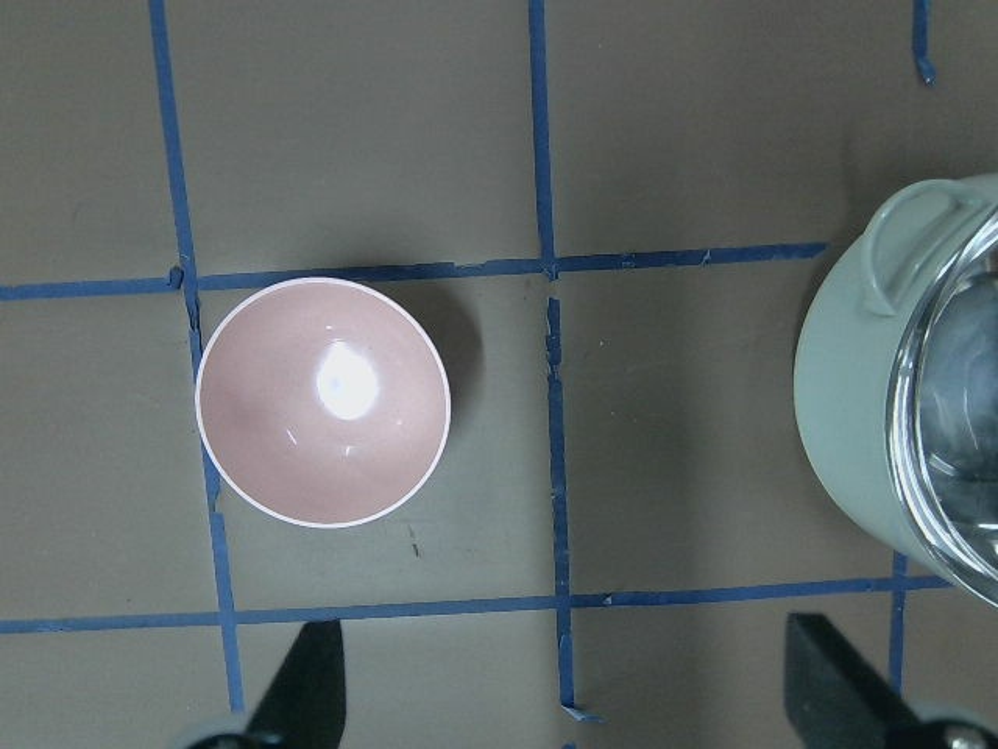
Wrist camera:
- lateral correction for the lid: right
- TCP to the lid along tool axis: 30 centimeters
